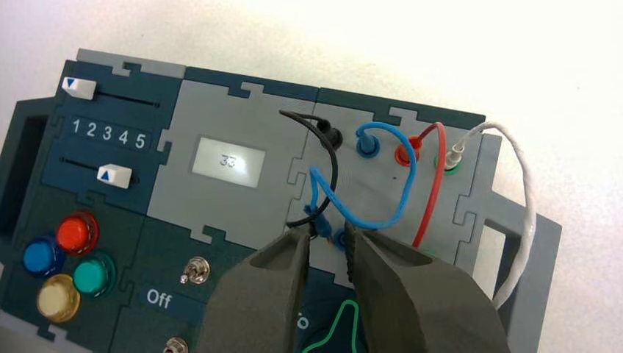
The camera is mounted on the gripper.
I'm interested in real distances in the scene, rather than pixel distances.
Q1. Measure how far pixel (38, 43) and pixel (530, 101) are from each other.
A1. approximately 53.5 cm

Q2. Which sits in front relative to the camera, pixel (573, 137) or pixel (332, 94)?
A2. pixel (332, 94)

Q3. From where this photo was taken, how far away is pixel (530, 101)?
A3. approximately 25.7 cm

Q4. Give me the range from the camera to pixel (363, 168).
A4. approximately 19.1 cm

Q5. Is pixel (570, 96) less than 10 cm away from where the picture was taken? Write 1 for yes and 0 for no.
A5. 0

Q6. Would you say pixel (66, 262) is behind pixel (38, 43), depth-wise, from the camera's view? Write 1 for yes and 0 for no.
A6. 0

